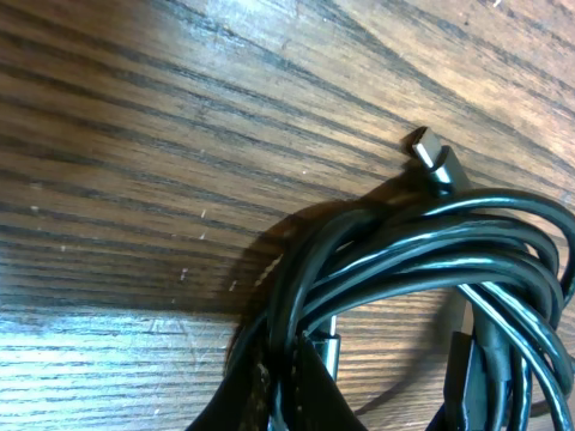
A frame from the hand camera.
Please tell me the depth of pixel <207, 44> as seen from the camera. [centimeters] about 6.7 cm
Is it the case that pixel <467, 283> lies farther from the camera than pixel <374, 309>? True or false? false
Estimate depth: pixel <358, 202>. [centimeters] about 9.7 cm
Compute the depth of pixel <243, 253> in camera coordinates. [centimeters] about 9.1 cm
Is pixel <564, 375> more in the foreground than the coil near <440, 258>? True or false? false
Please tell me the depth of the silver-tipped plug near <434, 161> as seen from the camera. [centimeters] about 9.7 cm
